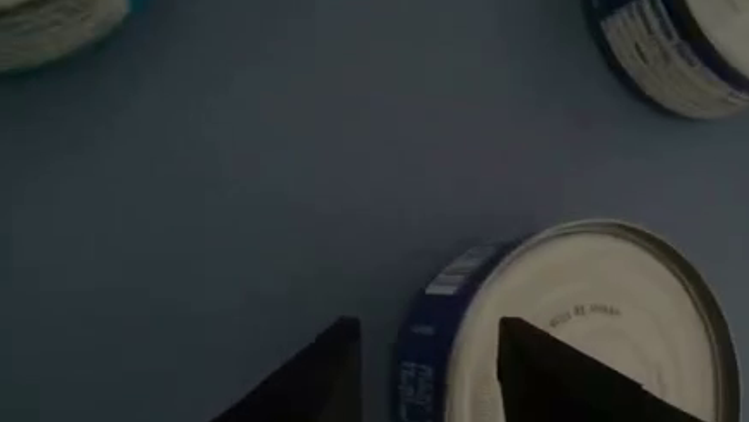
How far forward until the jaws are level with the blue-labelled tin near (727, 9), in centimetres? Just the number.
7.6
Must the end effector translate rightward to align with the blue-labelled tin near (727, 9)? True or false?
True.
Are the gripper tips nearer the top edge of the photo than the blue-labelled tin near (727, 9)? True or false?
False.
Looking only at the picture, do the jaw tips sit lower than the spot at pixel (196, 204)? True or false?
True.
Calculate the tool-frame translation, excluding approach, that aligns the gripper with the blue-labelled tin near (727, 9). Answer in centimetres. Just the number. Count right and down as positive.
[9.0, -6.3]
